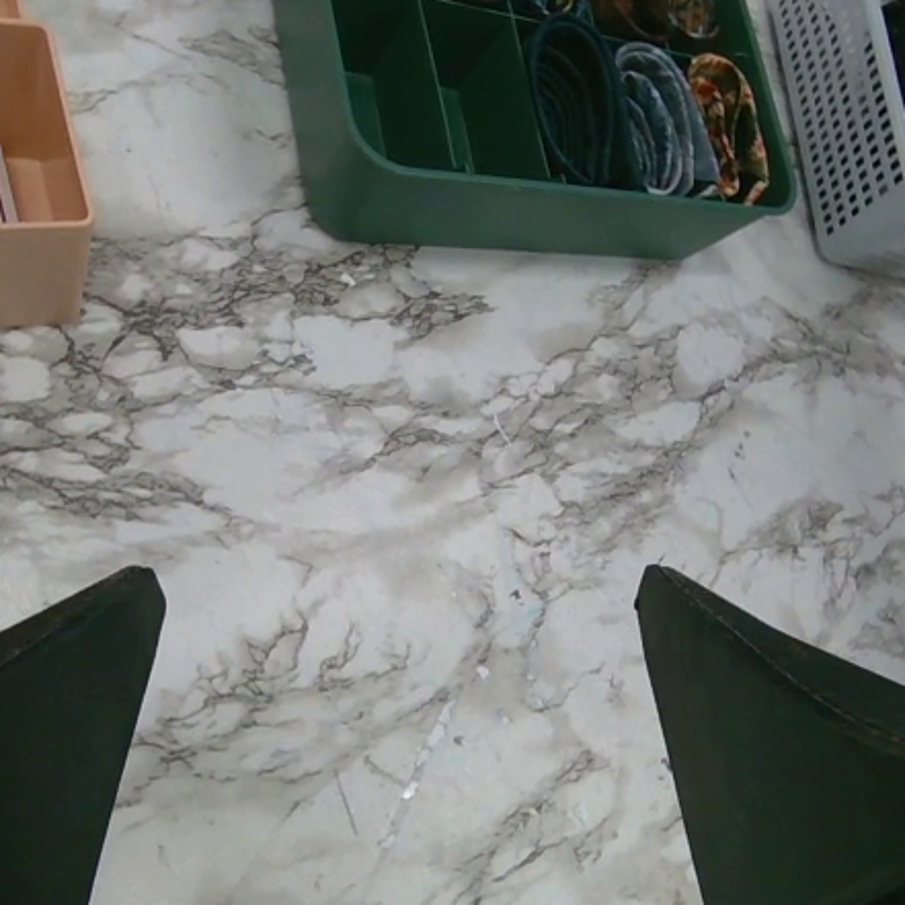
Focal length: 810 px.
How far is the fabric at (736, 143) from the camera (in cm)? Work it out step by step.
Actual size: about 10.1 cm
Endpoints: (712, 53), (752, 202)
Size in the image = sqrt((752 - 712)^2 + (202 - 53)^2) = 154 px
Distance from the camera = focal length * actual size / size in the image = 810 * 10.1 / 154 = 53.1 cm
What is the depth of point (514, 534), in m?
0.452
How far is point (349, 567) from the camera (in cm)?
40.4
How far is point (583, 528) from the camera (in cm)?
47.5
